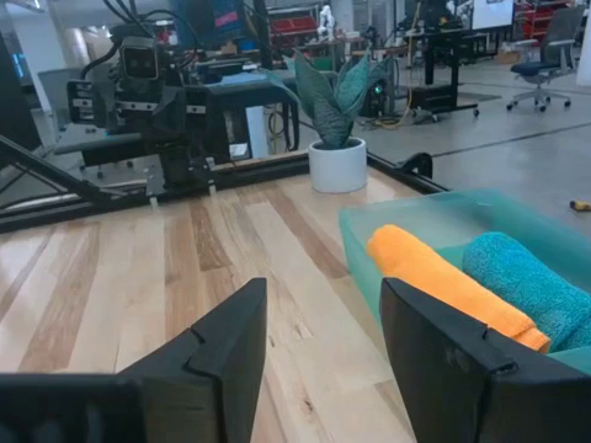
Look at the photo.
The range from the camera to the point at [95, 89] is 52cm.
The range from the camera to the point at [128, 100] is 54cm.
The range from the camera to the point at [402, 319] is 9cm.
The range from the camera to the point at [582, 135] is 362cm.
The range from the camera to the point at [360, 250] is 38cm.
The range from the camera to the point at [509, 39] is 459cm.
